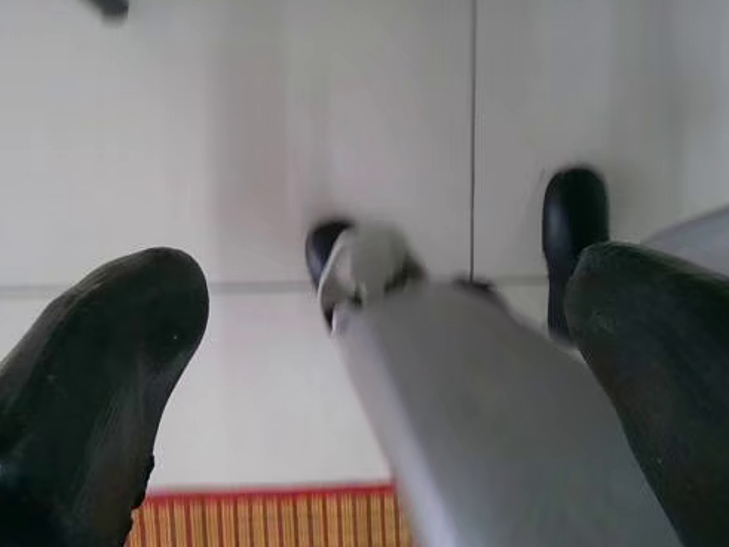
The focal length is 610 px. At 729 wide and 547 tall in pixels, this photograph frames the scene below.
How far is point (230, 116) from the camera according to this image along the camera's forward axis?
0.59 metres

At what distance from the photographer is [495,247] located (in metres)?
0.64

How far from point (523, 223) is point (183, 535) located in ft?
1.74

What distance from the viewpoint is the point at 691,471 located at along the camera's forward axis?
0.241 feet

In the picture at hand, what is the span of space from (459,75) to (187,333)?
58.2 centimetres

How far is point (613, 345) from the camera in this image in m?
0.09

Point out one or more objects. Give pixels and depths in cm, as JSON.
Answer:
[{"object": "red-orange mat", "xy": [257, 541], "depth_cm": 73.3}]

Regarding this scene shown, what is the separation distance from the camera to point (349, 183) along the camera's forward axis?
0.61 m

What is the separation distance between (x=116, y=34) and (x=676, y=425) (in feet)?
2.02

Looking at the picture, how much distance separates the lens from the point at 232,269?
0.61 meters

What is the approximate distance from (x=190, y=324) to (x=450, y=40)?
1.933ft

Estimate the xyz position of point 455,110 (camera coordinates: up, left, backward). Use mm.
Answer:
(168, -93, -620)

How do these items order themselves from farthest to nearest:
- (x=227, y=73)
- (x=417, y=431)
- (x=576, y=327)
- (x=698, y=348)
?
(x=227, y=73), (x=417, y=431), (x=576, y=327), (x=698, y=348)

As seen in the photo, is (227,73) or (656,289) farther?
(227,73)

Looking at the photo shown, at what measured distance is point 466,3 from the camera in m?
0.62

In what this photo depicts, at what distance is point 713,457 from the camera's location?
69 millimetres

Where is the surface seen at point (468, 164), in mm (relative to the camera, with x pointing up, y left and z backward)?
(113, -107, -627)

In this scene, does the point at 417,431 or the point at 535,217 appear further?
the point at 535,217
